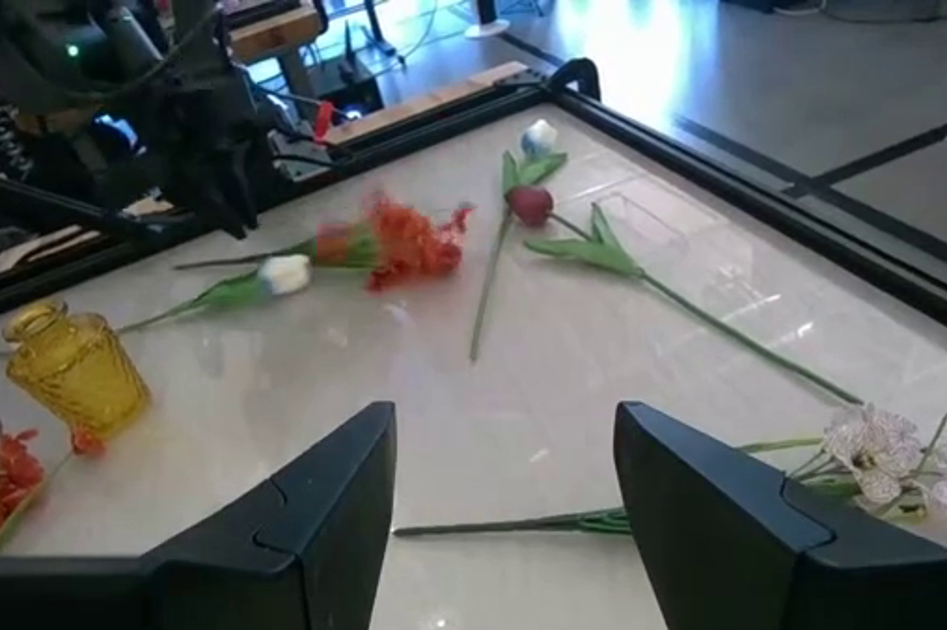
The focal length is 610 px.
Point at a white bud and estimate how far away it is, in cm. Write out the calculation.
Location: (286, 273)
Opposite edges: (260, 278), (310, 272)
Span in the image = √((310 − 260)² + (278 − 272)²) = 50 px
Actual span ≈ 4.0 cm
Depth = focal length × actual span ÷ span in the image = 610 × 4.0 ÷ 50 = 48.8 cm
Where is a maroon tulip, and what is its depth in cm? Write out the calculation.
Location: (530, 202)
Opposite edges: (507, 193), (549, 214)
Span in the image = √((549 − 507)² + (214 − 193)²) = 47 px
Actual span ≈ 3.9 cm
Depth = focal length × actual span ÷ span in the image = 610 × 3.9 ÷ 47 = 50.6 cm
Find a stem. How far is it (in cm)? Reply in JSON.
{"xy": [655, 282], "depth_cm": 41.3}
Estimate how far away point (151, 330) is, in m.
0.51
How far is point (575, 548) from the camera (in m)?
0.29
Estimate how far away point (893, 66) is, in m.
2.20
